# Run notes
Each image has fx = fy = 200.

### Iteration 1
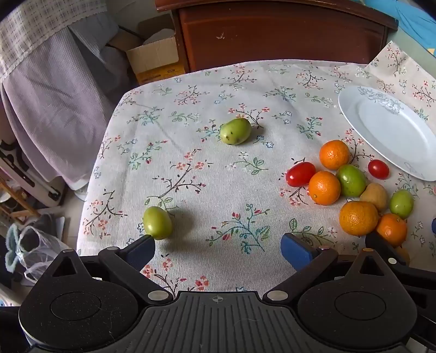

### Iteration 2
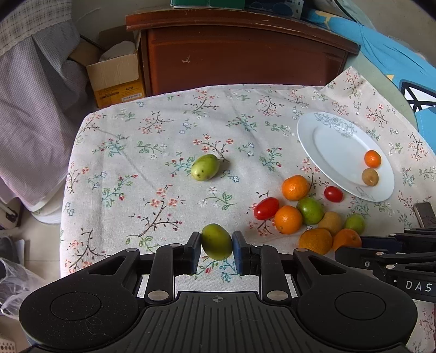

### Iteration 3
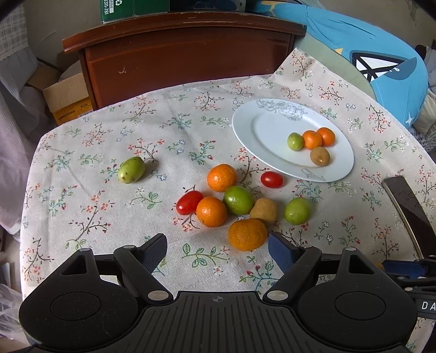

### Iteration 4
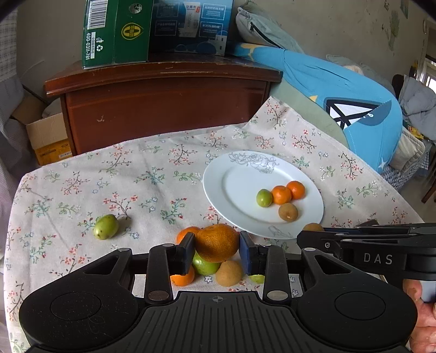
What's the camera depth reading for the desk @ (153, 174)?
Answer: 32.4cm
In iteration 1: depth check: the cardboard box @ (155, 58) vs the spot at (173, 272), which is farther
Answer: the cardboard box @ (155, 58)
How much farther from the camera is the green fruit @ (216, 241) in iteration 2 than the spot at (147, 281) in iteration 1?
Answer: 6.7cm
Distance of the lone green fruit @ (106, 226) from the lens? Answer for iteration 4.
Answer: 21.1cm
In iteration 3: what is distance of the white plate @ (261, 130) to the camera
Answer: 29.9cm
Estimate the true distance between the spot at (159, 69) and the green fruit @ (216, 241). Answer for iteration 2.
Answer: 30.5cm
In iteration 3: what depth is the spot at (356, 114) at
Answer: 30.8cm
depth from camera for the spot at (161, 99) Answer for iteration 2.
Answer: 32.2cm
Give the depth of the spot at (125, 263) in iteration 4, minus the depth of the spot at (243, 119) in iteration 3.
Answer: -22.0cm
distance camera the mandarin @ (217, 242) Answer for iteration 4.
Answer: 13.4cm
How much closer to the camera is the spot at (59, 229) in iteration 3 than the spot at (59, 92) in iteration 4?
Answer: 4.8cm
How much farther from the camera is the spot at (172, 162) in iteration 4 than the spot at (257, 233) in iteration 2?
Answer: 14.7cm
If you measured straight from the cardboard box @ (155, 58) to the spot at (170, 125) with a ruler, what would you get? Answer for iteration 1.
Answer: 27.7cm
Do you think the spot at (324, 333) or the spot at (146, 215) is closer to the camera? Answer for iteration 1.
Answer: the spot at (324, 333)
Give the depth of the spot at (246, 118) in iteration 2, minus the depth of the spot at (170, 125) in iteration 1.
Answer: 6.3cm
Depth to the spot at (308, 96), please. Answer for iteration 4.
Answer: 36.6cm
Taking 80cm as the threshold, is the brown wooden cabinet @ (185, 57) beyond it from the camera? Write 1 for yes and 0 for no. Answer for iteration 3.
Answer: 0
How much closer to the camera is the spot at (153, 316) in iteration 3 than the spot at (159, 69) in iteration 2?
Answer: 24.5cm
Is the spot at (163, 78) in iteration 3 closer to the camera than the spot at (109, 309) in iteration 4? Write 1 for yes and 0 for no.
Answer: 0
